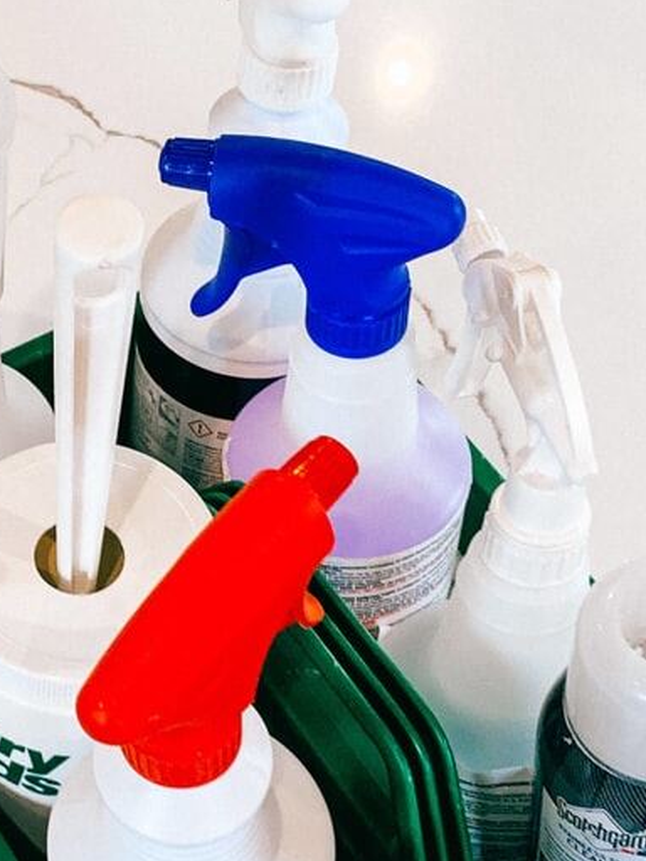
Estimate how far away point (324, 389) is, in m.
0.454
